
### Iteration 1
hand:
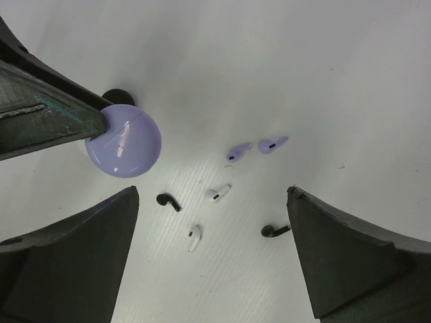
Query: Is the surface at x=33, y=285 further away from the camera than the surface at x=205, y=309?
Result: no
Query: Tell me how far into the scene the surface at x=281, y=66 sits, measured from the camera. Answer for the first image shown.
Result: 298 millimeters

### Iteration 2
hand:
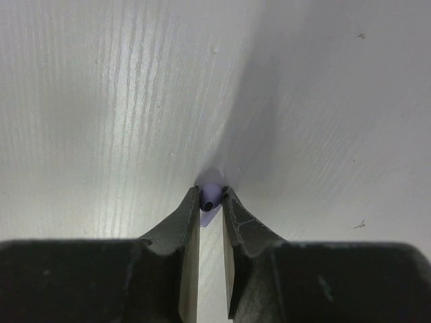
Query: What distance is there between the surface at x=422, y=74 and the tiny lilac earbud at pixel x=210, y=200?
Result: 114 millimeters
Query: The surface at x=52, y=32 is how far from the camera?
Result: 112 millimeters

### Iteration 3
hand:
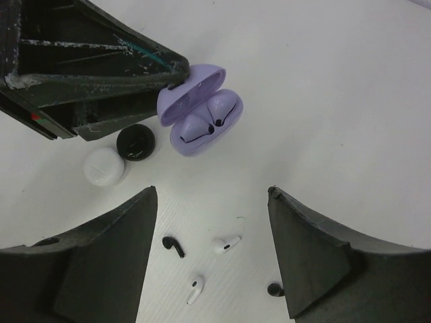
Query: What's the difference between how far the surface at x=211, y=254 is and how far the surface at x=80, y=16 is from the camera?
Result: 165 millimeters

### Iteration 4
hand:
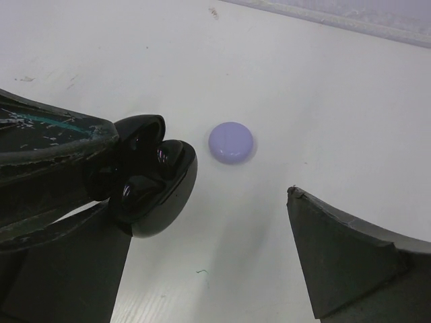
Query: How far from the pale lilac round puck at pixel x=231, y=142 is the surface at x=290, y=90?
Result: 120 millimeters
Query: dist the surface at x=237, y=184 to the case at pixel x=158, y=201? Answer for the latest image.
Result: 178 millimeters
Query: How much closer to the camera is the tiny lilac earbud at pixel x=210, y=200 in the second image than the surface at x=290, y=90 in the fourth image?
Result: 194 millimeters
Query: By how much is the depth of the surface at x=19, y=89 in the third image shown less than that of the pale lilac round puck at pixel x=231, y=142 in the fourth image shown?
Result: 164 millimeters
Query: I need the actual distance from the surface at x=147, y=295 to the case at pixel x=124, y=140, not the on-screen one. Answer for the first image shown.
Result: 250 millimeters
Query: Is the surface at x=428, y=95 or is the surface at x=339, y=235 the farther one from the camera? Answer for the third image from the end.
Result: the surface at x=339, y=235
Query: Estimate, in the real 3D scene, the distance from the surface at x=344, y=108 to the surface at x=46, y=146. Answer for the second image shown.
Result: 154 millimeters
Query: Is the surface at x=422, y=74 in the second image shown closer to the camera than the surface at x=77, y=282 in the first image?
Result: no
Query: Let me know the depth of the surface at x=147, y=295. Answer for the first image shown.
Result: 331 millimeters
